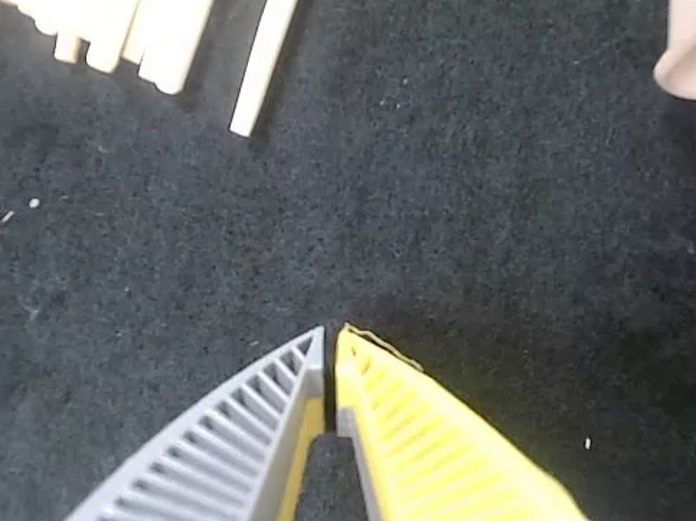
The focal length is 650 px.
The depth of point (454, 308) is 0.133 m.
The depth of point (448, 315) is 0.133 m.
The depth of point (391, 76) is 0.137 m.
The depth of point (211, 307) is 0.141 m.
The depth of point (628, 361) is 0.128 m.
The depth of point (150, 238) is 0.144 m.
